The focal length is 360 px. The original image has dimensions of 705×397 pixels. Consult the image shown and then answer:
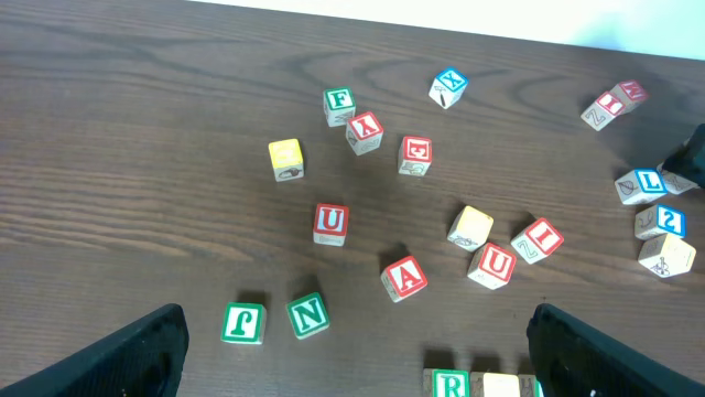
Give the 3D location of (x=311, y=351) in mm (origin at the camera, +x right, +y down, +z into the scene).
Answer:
(-39, 134, 314)

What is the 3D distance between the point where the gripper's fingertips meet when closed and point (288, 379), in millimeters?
246

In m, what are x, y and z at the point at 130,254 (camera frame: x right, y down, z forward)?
(-0.211, 0.052, 0.333)

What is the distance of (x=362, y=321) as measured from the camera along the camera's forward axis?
12.94 inches

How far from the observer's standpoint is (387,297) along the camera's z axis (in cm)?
34.0

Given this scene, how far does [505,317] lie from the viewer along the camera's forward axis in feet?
1.124

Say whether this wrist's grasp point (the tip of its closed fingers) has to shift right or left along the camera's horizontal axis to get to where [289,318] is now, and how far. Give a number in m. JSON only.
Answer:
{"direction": "left", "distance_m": 0.059}

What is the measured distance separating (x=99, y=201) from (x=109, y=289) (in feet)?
0.302

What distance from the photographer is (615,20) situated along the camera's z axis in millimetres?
480

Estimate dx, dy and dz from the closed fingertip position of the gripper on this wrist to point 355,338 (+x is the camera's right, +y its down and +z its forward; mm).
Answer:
(1, 91, 227)

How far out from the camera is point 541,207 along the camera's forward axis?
0.397 m

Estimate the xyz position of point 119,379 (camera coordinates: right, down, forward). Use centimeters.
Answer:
(-4.9, 3.7, 7.3)

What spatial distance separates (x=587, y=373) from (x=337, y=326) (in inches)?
10.88

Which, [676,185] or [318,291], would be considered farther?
[676,185]

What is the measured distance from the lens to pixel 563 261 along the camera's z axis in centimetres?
37.2

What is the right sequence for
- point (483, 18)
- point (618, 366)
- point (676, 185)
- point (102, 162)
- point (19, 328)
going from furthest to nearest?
1. point (483, 18)
2. point (676, 185)
3. point (102, 162)
4. point (19, 328)
5. point (618, 366)

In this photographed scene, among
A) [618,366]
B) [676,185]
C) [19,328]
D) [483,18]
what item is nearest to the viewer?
[618,366]

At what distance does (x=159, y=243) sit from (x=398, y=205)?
23.9cm

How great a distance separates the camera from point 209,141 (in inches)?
15.45

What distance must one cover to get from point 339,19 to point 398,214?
297 millimetres

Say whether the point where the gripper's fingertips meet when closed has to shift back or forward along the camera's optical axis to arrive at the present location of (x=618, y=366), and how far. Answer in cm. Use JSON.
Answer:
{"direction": "back", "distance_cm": 3.2}

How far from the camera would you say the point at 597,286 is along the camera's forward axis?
365 millimetres

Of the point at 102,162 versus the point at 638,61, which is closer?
the point at 102,162

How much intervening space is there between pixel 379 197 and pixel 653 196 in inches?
11.96

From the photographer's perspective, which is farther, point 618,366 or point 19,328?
point 19,328

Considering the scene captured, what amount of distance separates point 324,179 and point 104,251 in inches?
8.69

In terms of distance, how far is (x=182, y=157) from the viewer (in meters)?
0.381
